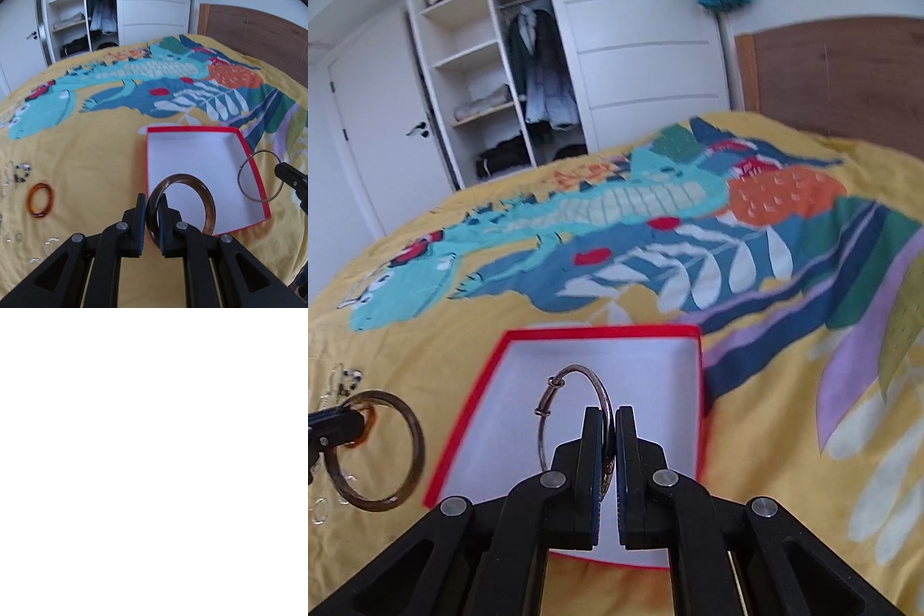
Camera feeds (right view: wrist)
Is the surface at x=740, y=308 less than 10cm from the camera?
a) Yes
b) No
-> b)
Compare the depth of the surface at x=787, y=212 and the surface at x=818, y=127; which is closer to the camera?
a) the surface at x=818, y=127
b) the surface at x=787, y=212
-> b)
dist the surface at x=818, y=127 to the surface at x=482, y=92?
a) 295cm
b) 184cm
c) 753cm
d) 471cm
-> b)
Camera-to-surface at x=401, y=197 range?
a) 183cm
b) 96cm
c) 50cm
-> a)
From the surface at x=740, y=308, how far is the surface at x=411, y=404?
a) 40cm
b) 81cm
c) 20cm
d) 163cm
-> a)
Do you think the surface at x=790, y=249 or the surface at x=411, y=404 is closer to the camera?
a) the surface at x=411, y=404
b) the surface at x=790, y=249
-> a)
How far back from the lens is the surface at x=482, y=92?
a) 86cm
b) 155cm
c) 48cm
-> b)
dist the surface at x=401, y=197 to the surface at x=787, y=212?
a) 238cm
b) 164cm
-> a)
